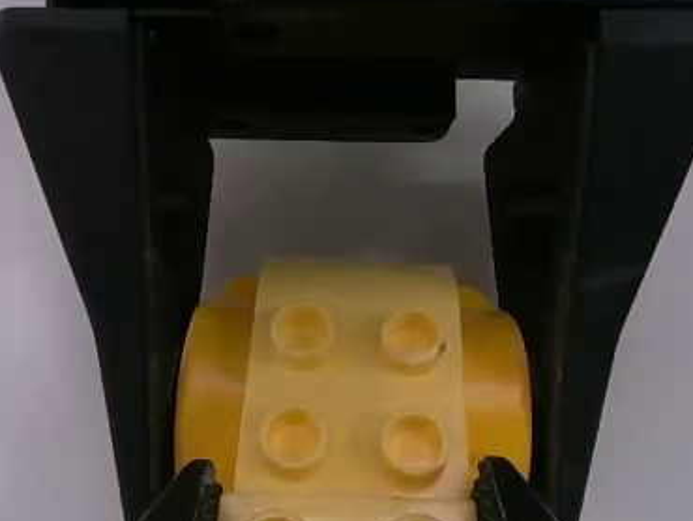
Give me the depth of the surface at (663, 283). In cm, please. about 16.2cm
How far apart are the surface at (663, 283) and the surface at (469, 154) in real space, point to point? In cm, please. about 5.5cm
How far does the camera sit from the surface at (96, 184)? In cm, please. about 9.7cm
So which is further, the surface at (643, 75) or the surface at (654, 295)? the surface at (654, 295)
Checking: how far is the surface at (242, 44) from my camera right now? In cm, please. about 10.4cm
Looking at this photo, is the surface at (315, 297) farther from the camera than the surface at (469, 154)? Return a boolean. false
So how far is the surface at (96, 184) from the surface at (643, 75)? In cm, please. about 7.4cm
